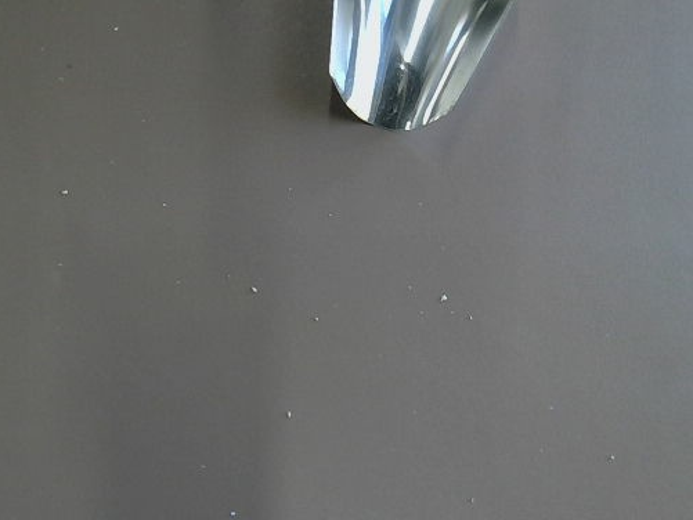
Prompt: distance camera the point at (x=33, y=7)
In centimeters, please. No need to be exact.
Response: From the viewpoint of this photo, the point at (x=33, y=7) is 35 cm away.

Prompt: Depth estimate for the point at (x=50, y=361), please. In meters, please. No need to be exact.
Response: The distance from the camera to the point at (x=50, y=361) is 0.34 m.

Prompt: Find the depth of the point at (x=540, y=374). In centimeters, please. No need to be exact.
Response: The point at (x=540, y=374) sits 35 cm from the camera.

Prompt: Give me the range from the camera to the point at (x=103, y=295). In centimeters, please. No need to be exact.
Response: Looking through the camera, the point at (x=103, y=295) is about 35 cm away.

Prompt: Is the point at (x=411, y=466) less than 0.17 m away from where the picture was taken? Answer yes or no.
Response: no

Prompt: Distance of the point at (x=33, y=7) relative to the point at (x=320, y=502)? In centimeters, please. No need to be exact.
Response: Going straight from the point at (x=320, y=502) to the point at (x=33, y=7) covers 32 cm.

